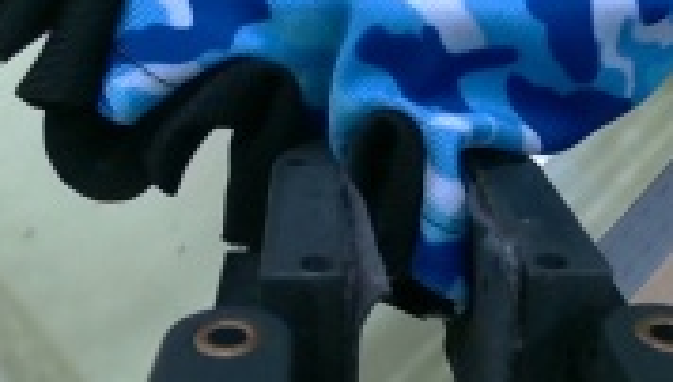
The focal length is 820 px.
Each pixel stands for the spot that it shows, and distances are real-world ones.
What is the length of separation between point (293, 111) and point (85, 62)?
0.02 m

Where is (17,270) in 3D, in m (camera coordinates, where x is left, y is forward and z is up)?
(0.095, 0.245, -0.023)

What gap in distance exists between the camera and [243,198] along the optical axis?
0.327ft

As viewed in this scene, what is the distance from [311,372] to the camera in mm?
74

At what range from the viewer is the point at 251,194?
100mm

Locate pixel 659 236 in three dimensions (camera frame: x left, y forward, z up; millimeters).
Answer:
(-58, 147, -8)

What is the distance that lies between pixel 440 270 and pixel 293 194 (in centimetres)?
1.8

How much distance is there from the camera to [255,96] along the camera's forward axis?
0.10 metres

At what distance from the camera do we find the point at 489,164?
94mm

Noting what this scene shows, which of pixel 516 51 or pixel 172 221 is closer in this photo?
pixel 516 51

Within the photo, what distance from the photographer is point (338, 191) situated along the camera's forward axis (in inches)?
3.50

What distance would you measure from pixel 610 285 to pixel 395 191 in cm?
2.7

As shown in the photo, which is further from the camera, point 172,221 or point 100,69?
point 172,221

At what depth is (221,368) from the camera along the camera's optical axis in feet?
0.22

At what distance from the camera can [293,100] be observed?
0.10 metres

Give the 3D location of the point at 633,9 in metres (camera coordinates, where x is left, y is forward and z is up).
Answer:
(-0.033, 0.089, 0.020)

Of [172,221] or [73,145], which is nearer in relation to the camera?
[73,145]

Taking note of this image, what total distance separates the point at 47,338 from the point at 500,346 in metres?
0.18

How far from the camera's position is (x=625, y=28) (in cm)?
9.0

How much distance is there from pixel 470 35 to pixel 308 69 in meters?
0.02

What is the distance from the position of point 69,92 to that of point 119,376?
0.507 feet
